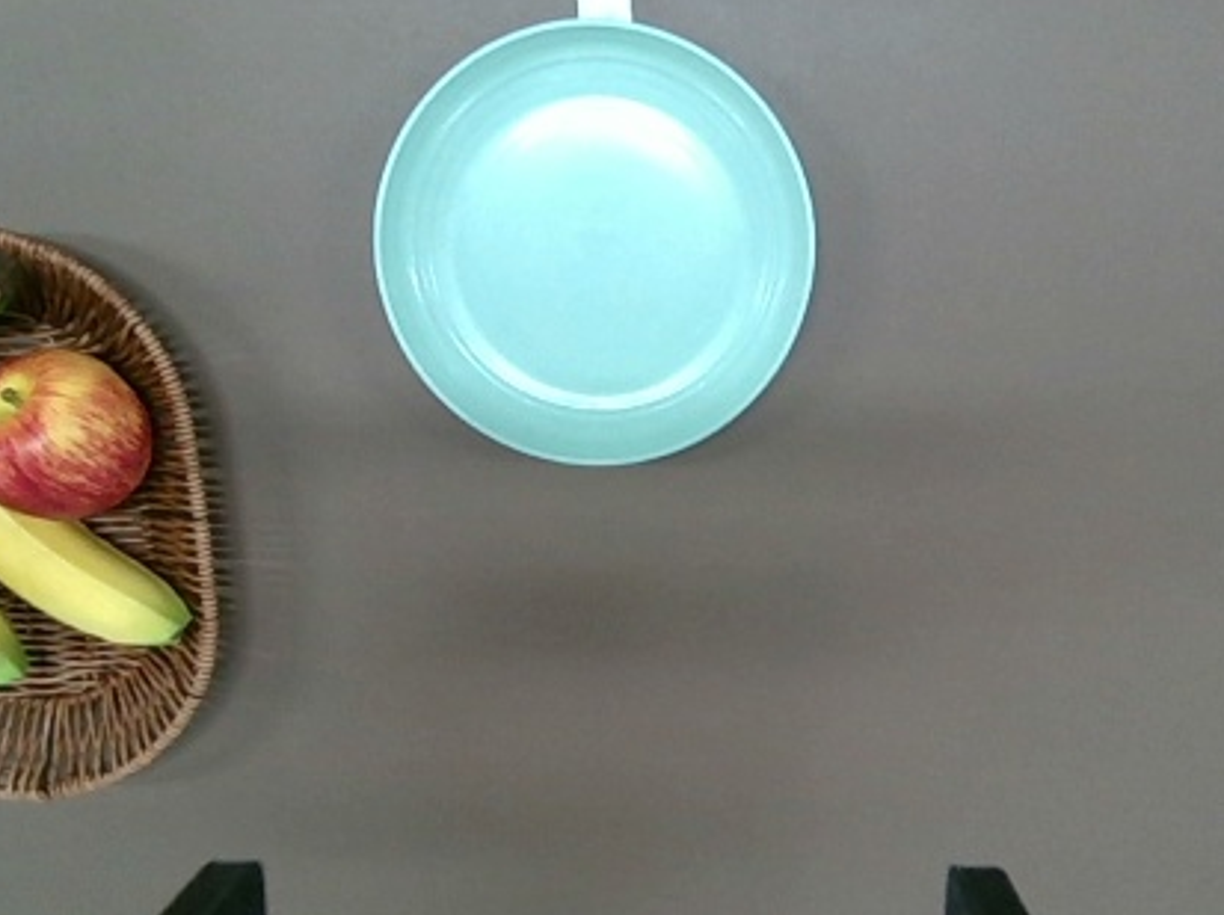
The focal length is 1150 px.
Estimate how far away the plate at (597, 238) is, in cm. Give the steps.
Physical span ≈ 19.7 cm
Edges: (594, 19), (594, 463)
Span in pixels = 463 − 19 = 444 px
Depth = focal length × physical span ÷ span in pixels = 1150 × 19.7 ÷ 444 = 51.0 cm
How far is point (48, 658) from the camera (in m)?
0.57
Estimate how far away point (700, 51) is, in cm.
49.5
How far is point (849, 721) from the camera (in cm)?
59.4
